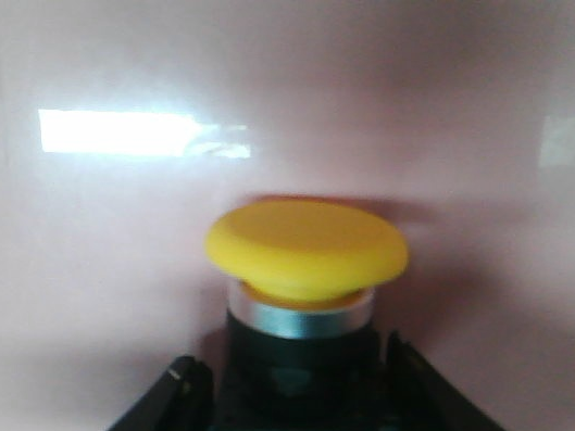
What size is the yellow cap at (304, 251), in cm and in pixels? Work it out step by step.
True span ≈ 3.8 cm
Edge pixels: (208, 251), (407, 251)
Span in pixels = 407 − 208 = 199 px
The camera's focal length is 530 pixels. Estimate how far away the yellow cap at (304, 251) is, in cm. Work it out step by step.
Distance from the camera = focal length × true span / span in pixels = 530 × 3.8 / 199 = 10.1 cm
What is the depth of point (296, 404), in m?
0.10
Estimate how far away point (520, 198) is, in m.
0.12
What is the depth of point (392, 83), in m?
0.12
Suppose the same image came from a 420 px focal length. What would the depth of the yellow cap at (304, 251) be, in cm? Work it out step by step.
Distance from the camera = focal length × true span / span in pixels = 420 × 3.8 / 199 = 8.0 cm
